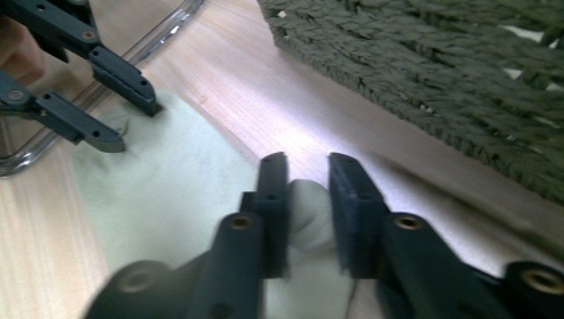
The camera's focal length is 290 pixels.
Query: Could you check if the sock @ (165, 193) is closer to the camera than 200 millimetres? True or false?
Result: True.
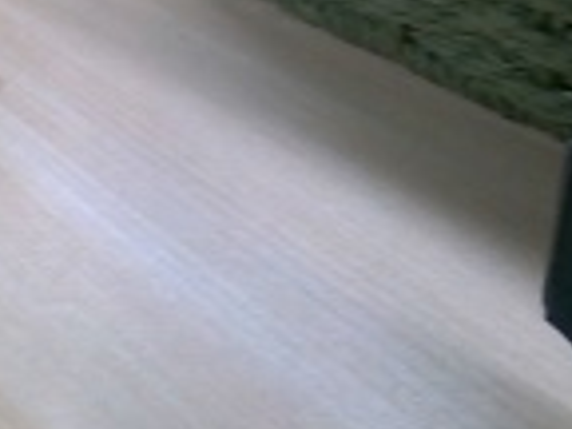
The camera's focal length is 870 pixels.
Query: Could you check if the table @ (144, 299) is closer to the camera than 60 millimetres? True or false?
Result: False.
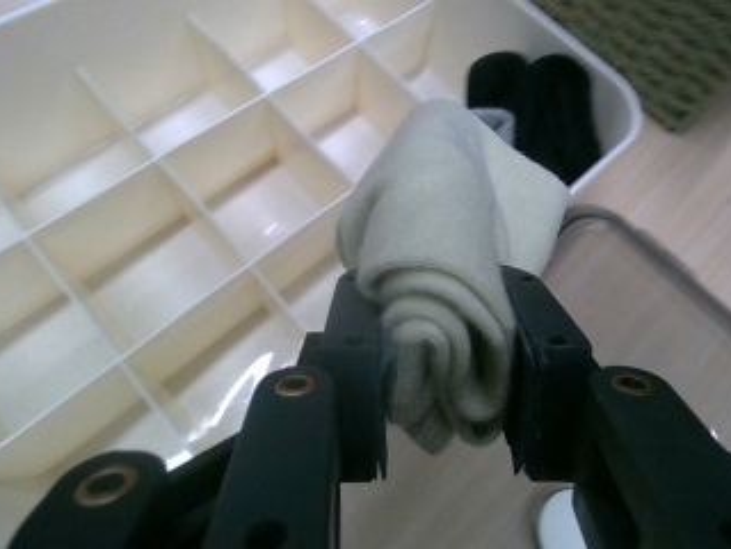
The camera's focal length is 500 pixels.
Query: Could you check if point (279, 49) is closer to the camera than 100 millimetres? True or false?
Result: False.
